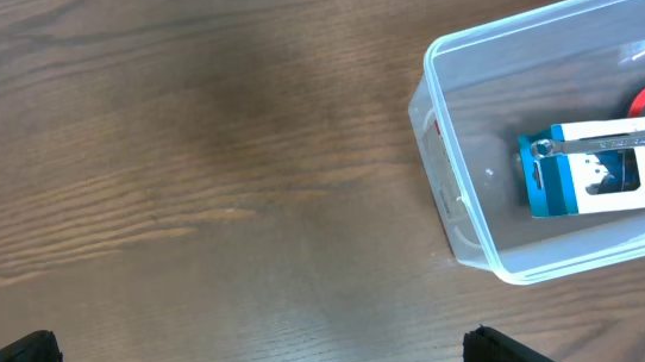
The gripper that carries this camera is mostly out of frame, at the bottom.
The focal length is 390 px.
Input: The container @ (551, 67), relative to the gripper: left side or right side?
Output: right
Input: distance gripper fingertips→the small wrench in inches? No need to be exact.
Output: 13
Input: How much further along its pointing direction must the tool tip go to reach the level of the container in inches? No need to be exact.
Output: 13
